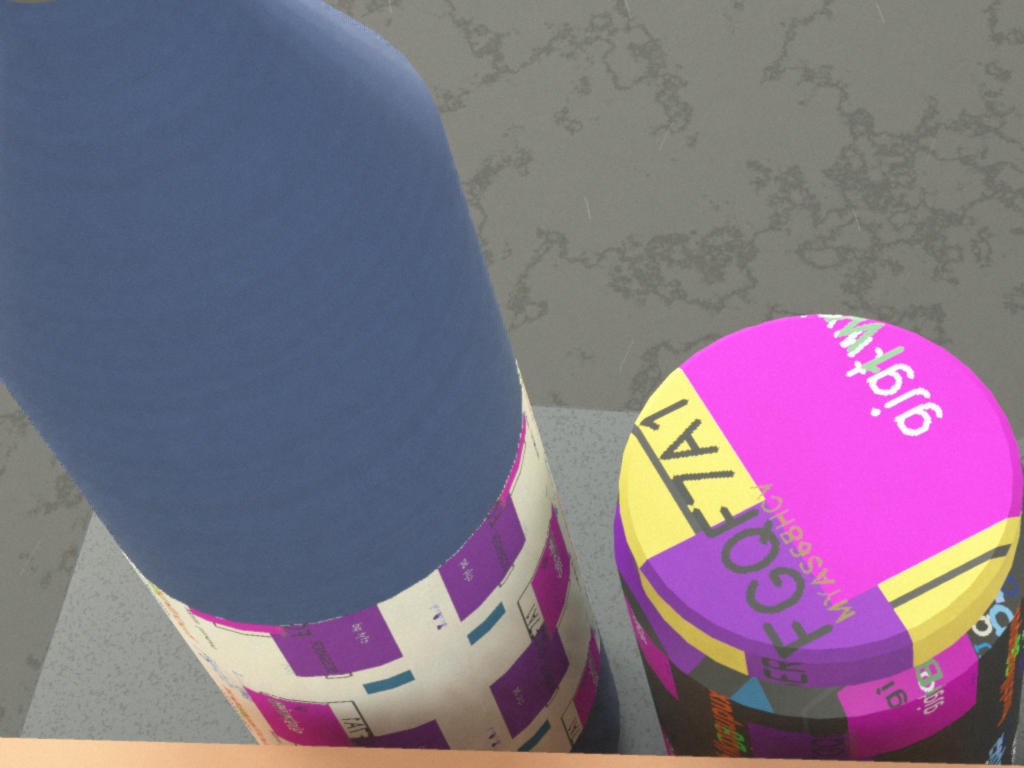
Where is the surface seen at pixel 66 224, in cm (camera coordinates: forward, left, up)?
(30.2, 6.7, 2.4)

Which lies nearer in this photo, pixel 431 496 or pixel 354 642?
pixel 431 496

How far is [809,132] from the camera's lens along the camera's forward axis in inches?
56.63

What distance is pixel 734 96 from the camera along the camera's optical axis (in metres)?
1.47

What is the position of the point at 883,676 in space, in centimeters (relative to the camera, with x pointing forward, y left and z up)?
(38.4, -7.1, -5.6)

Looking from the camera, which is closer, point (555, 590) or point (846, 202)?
point (555, 590)

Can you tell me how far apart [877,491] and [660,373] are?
0.96m

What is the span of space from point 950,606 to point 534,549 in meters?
0.09

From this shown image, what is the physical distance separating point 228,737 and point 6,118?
28.2 centimetres

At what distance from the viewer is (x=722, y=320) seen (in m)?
1.36

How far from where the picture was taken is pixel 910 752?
1.345 feet

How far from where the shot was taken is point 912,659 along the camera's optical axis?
38.2cm

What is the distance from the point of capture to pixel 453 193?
13.34 inches

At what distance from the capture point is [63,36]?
285 mm

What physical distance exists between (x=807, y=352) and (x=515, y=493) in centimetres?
6.8

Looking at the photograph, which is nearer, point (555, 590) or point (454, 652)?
point (454, 652)

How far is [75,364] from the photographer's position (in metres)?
0.32
